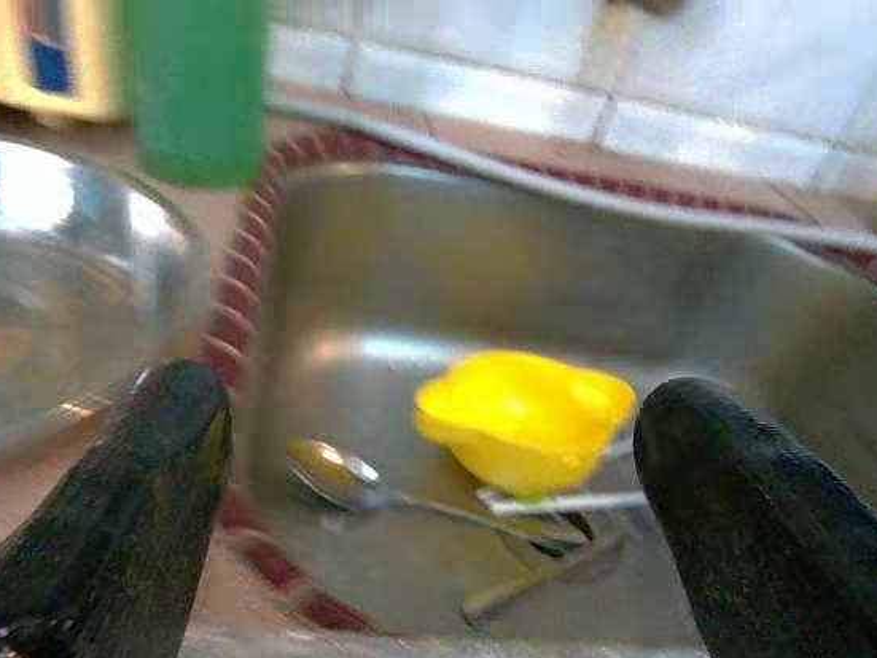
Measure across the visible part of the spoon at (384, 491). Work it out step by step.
Physical size ≈ 17.1 cm
Edges: (288, 461), (561, 549)
Size in the image = √((561 − 288)² + (549 − 461)²) = 287 px
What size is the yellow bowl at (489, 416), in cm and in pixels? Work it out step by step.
Physical size ≈ 11.6 cm
Edges: (416, 398), (606, 445)
Size in the image = √((606 − 416)² + (445 − 398)²) = 196 px
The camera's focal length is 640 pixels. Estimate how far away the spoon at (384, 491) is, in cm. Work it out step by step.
Distance from the camera = focal length × physical size ÷ size in the image = 640 × 17.1 ÷ 287 = 38.1 cm
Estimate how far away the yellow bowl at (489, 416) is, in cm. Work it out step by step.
Distance from the camera = focal length × physical size ÷ size in the image = 640 × 11.6 ÷ 196 = 37.9 cm
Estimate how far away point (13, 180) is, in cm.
21.8
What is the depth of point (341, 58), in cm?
43.2
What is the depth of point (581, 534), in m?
0.395
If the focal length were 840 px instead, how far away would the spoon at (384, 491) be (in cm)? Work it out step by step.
Distance from the camera = focal length × physical size ÷ size in the image = 840 × 17.1 ÷ 287 = 50.0 cm
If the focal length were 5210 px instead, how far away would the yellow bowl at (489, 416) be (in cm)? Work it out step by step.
Distance from the camera = focal length × physical size ÷ size in the image = 5210 × 11.6 ÷ 196 = 308.3 cm
